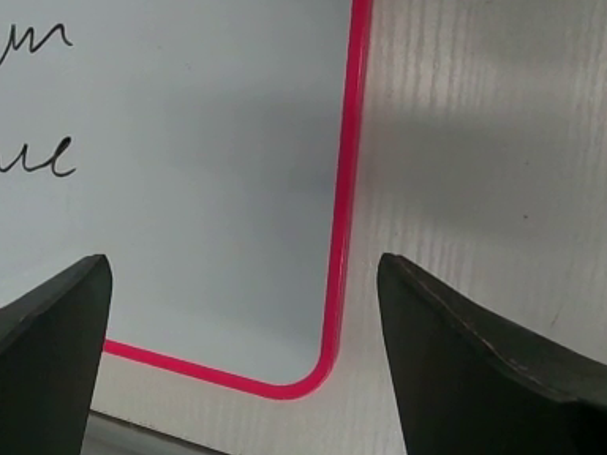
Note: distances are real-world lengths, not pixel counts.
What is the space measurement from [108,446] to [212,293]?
101 mm

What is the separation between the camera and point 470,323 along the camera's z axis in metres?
0.103

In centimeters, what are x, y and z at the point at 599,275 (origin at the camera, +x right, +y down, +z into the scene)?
(9.2, 1.5, 20.2)

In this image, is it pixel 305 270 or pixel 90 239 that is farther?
pixel 90 239

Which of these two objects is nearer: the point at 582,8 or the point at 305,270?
the point at 582,8

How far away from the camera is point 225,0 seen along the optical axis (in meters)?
0.217

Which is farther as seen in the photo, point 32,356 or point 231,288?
point 231,288

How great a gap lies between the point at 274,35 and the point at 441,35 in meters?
0.057

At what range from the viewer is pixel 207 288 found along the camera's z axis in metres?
0.248

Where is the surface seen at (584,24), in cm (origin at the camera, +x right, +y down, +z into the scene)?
(8.2, -6.0, 18.6)

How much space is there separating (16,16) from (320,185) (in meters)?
0.149

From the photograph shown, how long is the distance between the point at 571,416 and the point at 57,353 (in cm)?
8.3

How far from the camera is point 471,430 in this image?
0.308 feet

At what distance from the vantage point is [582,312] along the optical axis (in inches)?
8.13

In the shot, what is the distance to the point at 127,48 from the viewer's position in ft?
0.767

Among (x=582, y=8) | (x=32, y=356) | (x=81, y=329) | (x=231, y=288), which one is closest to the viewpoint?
(x=32, y=356)

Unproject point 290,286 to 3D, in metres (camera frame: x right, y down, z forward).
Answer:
(-0.006, 0.022, 0.237)

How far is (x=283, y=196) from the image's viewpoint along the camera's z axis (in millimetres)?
228

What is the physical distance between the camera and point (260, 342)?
9.70 inches

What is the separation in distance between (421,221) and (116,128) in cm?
12.6

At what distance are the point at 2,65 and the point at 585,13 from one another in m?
0.225

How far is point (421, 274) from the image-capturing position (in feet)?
0.432

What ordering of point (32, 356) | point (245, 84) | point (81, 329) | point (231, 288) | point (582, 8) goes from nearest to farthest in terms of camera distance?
point (32, 356) → point (81, 329) → point (582, 8) → point (245, 84) → point (231, 288)
